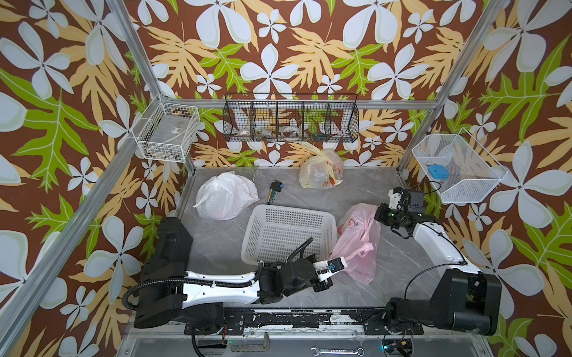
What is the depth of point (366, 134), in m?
1.094
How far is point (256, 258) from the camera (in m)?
0.899
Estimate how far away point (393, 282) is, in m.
0.846
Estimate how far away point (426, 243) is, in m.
0.560
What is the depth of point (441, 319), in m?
0.441
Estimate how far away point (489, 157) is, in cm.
70.5
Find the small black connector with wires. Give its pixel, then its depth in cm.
(276, 187), 112.4 cm
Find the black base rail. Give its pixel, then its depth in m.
(370, 321), 0.741 m
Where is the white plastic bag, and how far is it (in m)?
(236, 194), 0.966 m
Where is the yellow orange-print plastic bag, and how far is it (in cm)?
(323, 170), 106.8 cm
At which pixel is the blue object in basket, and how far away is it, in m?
(438, 171), 0.847 m
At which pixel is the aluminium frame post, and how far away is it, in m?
(424, 131), 1.048 m
